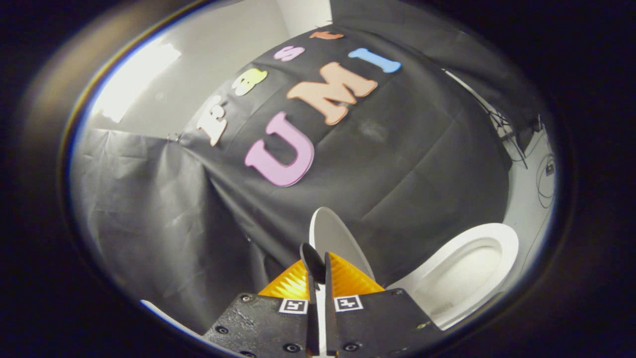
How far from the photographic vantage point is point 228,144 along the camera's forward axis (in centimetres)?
72.6

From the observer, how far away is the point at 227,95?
719mm

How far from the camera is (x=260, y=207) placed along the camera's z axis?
2.225 feet

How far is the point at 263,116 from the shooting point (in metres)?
0.671

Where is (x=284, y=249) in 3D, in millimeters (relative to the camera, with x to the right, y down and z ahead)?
(-164, 326, 620)

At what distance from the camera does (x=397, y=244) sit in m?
0.584

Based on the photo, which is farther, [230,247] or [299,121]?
[299,121]

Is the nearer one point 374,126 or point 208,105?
point 374,126

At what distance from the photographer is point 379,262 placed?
23.20 inches

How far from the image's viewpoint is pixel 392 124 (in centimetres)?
55.8

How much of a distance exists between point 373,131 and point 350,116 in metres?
0.117

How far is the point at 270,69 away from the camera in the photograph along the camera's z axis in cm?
65.0

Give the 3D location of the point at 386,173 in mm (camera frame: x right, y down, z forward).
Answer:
(246, -41, 579)

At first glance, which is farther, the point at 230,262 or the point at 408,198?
the point at 408,198

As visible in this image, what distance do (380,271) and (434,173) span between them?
0.536 meters

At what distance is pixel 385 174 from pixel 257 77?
918mm

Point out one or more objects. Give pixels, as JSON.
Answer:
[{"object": "white toilet lid", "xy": [334, 233]}]

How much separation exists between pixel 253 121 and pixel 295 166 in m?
0.359
